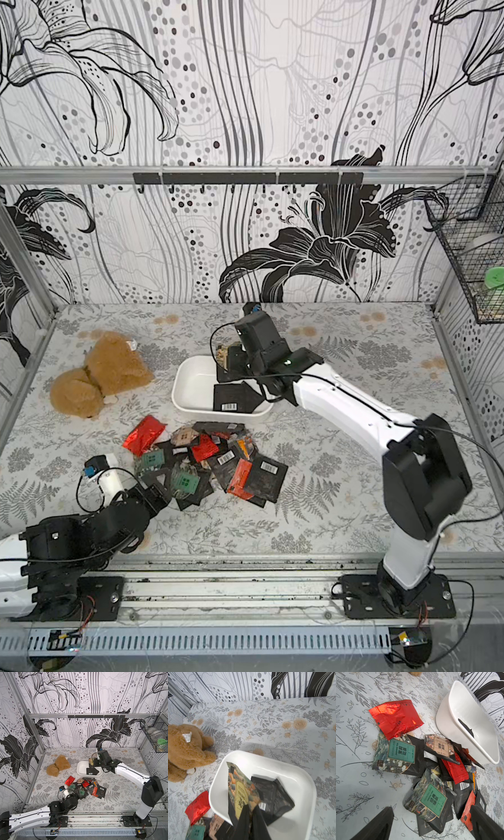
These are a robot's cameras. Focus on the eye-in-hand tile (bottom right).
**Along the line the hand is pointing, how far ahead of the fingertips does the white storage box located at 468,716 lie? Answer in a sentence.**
Depth-wise, along the approach, the white storage box located at 468,716 lies in front of the fingers by 30.9 centimeters.

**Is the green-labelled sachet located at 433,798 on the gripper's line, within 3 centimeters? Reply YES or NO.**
NO.

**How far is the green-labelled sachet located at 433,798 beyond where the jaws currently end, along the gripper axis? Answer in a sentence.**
Measured along the approach axis, the fingertips are short of the green-labelled sachet located at 433,798 by 6.2 centimeters.

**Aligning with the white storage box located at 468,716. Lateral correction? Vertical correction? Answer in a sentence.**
Centering the claw on the white storage box located at 468,716 means moving it 14.2 centimeters to the right and 5.6 centimeters up.

